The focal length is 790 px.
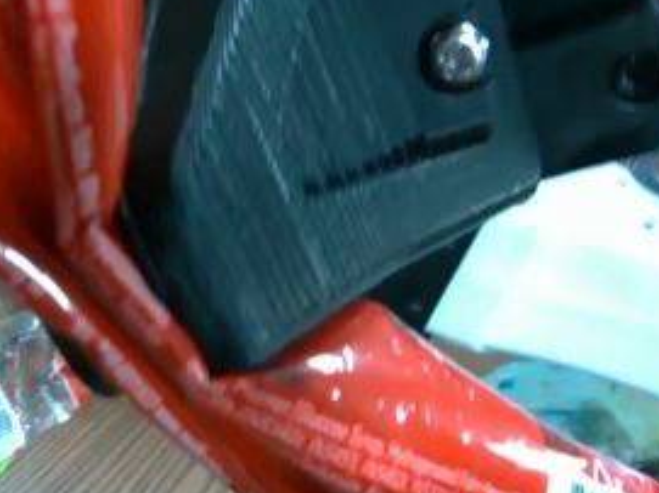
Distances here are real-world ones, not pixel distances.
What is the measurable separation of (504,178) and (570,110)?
0.63 inches

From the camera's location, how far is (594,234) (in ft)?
0.708

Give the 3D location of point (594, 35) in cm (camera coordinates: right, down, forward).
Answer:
(3.5, -2.8, 11.3)

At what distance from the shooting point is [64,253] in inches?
2.05

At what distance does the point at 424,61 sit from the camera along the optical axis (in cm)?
9.6

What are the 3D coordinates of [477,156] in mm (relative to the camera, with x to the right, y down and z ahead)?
(18, -11, 105)

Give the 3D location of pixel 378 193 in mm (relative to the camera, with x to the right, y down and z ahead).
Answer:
(5, -5, 83)

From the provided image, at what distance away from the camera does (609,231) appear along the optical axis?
0.712 feet

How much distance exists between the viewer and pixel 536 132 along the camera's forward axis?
119mm

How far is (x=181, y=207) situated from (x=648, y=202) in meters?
0.196

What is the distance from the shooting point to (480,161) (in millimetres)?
105

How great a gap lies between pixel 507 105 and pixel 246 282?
0.064 metres

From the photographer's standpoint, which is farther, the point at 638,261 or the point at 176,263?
the point at 638,261

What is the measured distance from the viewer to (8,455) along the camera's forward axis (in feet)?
1.411

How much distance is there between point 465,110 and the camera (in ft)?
0.335

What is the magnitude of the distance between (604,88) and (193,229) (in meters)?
0.080

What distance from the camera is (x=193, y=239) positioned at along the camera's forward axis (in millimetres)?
54

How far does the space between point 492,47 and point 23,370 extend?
41.1cm

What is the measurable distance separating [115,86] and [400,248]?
0.041m

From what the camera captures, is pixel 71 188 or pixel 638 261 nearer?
pixel 71 188
